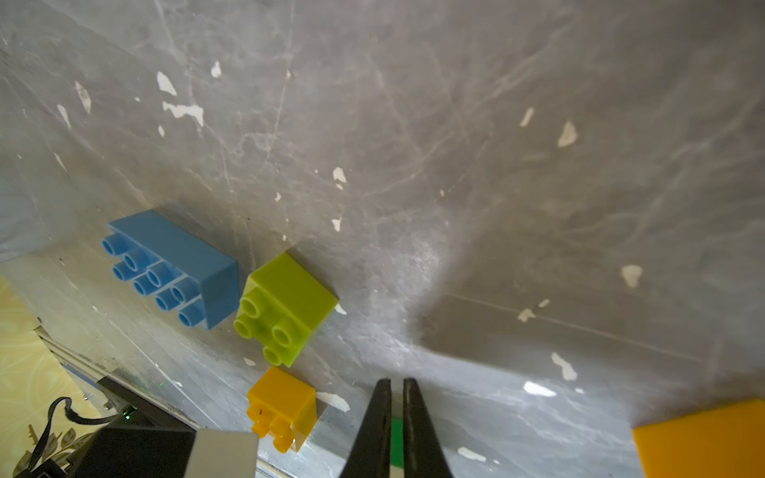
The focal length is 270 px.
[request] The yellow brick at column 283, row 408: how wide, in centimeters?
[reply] 4.4 cm
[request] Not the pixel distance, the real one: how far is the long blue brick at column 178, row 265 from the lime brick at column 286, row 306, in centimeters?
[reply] About 6.5 cm apart.
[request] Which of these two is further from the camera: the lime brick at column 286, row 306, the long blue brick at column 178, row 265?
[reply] The long blue brick lies farther out.
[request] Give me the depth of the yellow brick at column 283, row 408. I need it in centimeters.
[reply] Its depth is about 14.6 cm.
